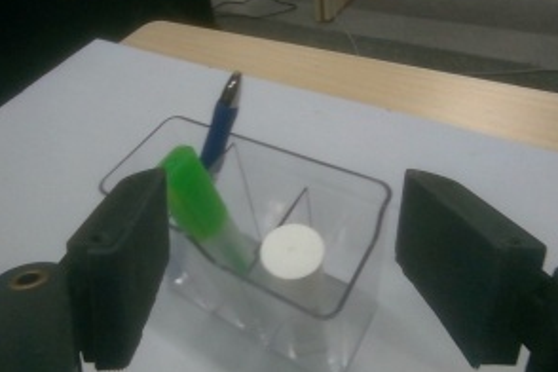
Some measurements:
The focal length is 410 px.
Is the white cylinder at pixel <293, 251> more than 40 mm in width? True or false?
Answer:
false
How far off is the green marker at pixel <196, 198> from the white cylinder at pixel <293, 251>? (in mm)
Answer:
47 mm
